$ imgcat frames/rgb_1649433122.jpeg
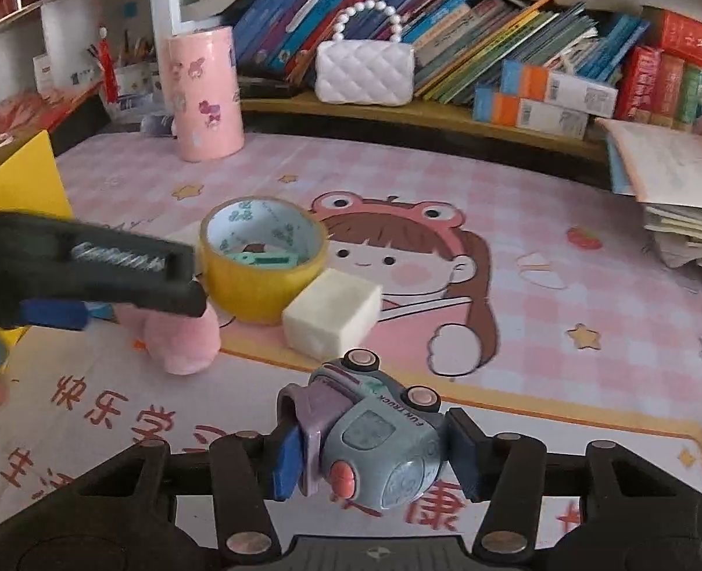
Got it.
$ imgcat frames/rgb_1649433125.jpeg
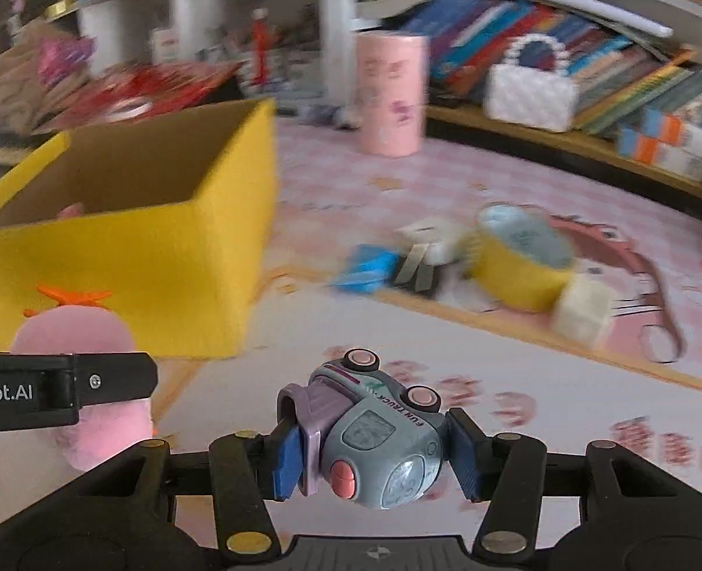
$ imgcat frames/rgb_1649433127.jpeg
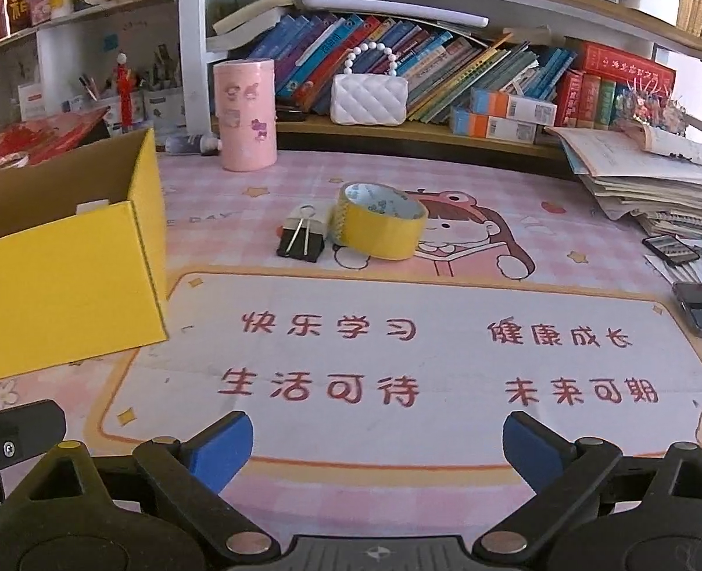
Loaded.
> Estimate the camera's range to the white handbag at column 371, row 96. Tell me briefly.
Close to 66.7 centimetres.
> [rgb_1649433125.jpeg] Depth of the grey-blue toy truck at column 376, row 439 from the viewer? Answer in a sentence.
I'd estimate 11.5 centimetres.
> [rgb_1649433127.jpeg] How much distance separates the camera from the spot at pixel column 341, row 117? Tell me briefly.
Roughly 68.1 centimetres.
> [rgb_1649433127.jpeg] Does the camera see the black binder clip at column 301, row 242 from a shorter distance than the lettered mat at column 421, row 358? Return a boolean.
false
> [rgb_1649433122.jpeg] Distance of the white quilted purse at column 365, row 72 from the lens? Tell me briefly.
51.0 centimetres from the camera.
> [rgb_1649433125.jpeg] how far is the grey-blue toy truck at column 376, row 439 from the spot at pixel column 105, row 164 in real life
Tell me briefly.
Looks like 43.6 centimetres.
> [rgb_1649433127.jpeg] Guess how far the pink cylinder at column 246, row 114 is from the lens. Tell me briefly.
Somewhere near 57.0 centimetres.
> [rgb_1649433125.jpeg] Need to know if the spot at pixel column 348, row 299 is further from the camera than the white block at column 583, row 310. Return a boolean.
true
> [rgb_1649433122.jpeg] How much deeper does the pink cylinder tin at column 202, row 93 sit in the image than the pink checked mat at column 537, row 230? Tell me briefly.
Estimated 7.8 centimetres.
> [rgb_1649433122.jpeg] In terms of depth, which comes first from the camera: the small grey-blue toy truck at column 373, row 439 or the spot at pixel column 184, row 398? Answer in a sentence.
The nearer one is the small grey-blue toy truck at column 373, row 439.
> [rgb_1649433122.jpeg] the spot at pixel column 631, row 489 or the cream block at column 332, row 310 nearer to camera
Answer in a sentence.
I'd say the spot at pixel column 631, row 489.
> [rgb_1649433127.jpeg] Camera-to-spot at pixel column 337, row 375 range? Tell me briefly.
About 29.8 centimetres from the camera.
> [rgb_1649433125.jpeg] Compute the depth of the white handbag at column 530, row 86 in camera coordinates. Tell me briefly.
Approximately 53.0 centimetres.
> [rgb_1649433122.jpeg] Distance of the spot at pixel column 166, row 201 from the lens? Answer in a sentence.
Its depth is about 43.1 centimetres.
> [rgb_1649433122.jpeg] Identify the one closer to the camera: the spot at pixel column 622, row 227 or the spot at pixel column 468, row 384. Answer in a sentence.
The spot at pixel column 468, row 384 is closer to the camera.
